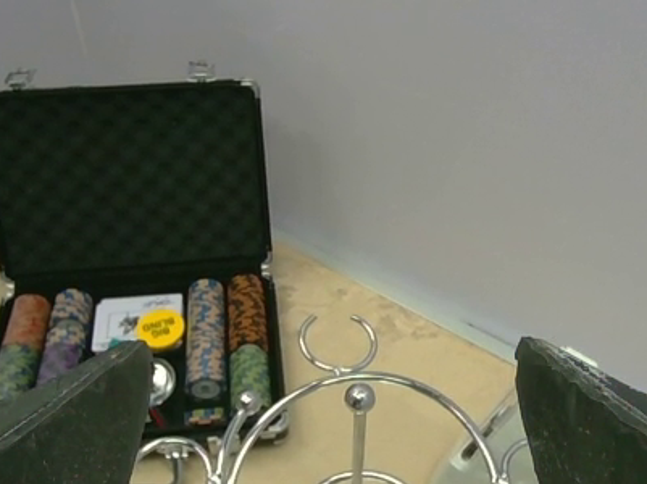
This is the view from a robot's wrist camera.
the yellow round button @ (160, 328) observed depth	0.66 metres
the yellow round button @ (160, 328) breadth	0.05 metres
